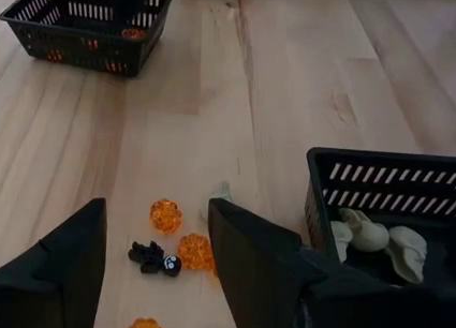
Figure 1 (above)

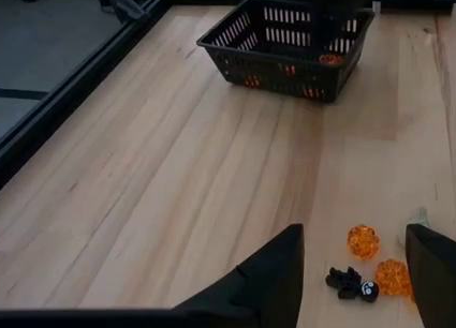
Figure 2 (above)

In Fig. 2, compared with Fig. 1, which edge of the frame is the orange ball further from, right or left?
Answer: left
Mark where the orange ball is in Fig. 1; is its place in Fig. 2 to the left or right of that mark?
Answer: right
